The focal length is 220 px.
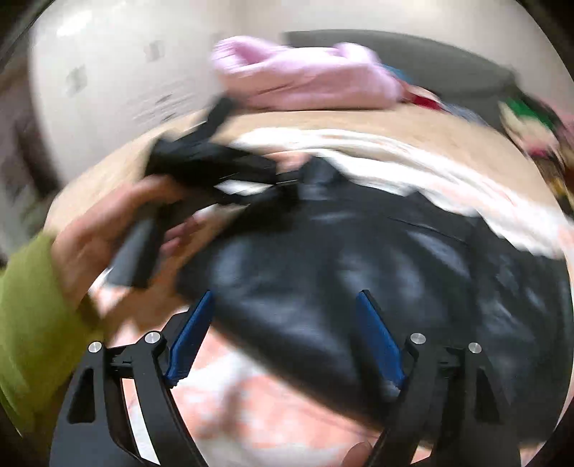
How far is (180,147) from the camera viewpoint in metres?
0.153

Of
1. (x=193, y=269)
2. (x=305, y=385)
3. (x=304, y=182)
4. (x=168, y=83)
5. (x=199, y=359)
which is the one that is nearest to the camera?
(x=305, y=385)

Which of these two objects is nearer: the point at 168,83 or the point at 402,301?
the point at 402,301

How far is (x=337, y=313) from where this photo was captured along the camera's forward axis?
0.150m

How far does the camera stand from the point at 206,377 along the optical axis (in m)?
0.144

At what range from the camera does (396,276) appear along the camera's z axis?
166mm

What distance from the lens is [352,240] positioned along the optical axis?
19.5 cm

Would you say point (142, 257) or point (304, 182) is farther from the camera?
point (304, 182)

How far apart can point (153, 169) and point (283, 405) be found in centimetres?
21.0

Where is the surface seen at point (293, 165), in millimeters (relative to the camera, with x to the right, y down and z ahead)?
(14, -127, 384)

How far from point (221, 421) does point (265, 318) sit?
0.303ft

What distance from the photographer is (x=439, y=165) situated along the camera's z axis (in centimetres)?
36.8

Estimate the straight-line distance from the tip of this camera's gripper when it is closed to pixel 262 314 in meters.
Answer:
0.035

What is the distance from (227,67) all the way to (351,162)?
0.741m

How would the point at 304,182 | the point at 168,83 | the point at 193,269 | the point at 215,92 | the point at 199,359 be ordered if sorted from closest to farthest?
the point at 199,359 → the point at 193,269 → the point at 304,182 → the point at 168,83 → the point at 215,92

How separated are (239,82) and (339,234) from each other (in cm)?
88.0

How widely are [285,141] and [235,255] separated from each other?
0.353 meters

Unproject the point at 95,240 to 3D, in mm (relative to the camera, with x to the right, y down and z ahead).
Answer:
(-157, 3, 132)

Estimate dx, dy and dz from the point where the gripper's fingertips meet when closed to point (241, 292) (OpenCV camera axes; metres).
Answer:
(-0.036, 0.007, 0.037)

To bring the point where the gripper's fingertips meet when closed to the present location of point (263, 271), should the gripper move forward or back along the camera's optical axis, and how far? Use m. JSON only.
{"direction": "forward", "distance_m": 0.051}

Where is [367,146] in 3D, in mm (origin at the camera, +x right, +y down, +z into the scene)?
(166, -184, 401)

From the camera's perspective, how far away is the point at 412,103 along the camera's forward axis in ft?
3.406

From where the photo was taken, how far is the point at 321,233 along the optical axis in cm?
20.5

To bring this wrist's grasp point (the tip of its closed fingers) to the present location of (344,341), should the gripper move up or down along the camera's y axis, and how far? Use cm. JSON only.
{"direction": "down", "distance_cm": 3.4}

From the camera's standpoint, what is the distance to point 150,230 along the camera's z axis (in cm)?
16.4

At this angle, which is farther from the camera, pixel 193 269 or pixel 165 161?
pixel 193 269

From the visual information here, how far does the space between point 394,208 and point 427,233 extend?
1.86 inches
